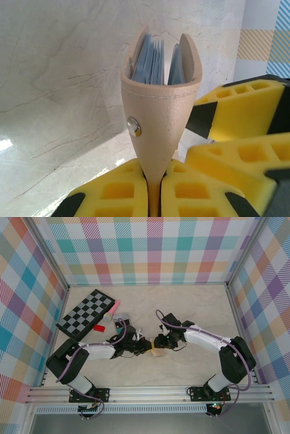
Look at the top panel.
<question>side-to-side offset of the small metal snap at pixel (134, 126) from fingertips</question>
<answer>Approximately 7 millimeters left.</answer>
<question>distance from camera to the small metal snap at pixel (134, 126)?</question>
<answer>Maybe 65 millimeters.</answer>
